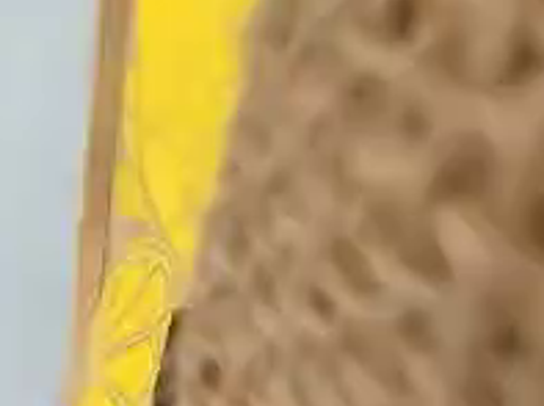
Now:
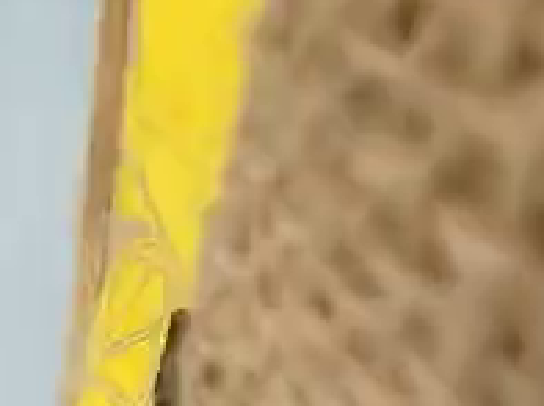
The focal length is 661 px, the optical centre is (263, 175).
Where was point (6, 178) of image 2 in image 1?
out of view
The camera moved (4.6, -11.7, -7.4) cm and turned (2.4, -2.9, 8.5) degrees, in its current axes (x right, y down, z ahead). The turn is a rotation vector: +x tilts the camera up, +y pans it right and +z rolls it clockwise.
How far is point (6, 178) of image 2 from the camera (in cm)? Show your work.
Match in image 1: out of view, so can't triangulate
Estimated depth ≈ 134.4 cm
